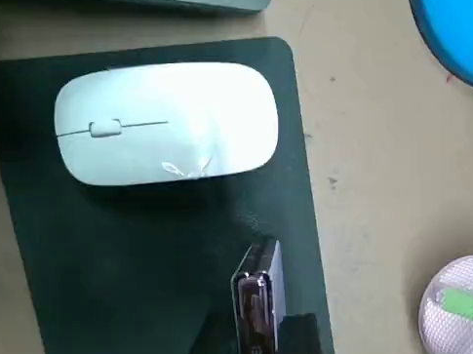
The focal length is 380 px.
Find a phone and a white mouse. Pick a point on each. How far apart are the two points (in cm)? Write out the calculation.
Phone: at (258, 290), depth: about 12.4 cm
White mouse: at (167, 124), depth: about 18.5 cm
Difference across the image: about 8.5 cm
Depth difference = 18.5 - 12.4 = 6.1 cm
Straight-line distance = sqrt(difference across the image^2 + depth difference^2) = sqrt(8.5^2 + 6.1^2) = 10.5 cm
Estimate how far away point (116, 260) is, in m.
0.21
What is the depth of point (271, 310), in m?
0.13
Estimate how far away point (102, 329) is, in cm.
21.3
